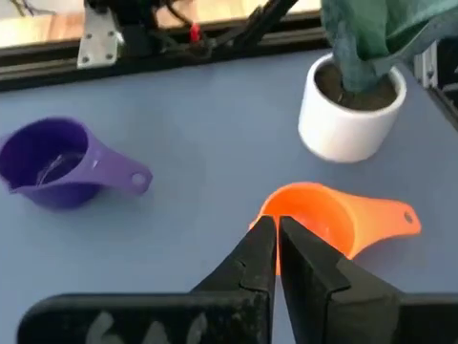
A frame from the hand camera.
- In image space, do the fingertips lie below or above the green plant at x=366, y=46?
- The fingertips appear below the green plant at x=366, y=46 in the image.
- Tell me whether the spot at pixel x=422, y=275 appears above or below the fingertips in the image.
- In the image, the spot at pixel x=422, y=275 is below the fingertips.
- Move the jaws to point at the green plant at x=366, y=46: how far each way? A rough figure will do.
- Slide 0.08 m to the right and 0.07 m up.
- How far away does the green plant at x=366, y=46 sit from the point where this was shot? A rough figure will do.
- The green plant at x=366, y=46 sits about 0.25 m away.
